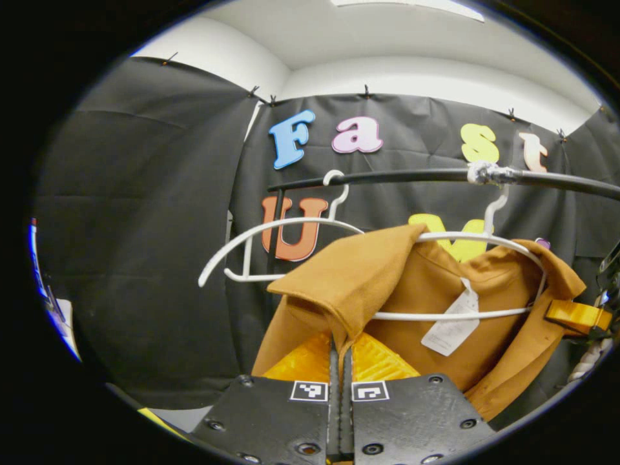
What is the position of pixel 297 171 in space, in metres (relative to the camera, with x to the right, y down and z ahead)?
(-0.061, -0.292, 0.856)

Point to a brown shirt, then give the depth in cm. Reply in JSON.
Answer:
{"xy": [441, 310], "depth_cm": 15.4}

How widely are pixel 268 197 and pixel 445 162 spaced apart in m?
0.742

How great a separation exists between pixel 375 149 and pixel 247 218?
63.8 cm

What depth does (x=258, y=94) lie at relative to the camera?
2.957 ft

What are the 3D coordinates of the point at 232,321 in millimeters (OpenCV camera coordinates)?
(-417, 502, 922)

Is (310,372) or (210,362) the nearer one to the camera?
(310,372)

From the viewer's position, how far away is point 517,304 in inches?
4.87

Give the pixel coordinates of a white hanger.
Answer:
(488, 236)

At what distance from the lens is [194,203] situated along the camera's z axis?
76.4 cm

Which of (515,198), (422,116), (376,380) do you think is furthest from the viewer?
(422,116)

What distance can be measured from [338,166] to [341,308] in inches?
30.26

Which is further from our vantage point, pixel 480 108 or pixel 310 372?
pixel 480 108

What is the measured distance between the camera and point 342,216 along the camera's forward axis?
2.520 feet

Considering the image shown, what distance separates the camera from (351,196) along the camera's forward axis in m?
0.761

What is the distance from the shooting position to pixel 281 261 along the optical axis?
2.812 feet

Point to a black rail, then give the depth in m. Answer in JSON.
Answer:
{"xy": [409, 175], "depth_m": 0.216}

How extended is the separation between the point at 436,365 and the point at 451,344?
31mm

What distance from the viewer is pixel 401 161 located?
68.7 centimetres

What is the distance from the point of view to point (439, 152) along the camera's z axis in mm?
626
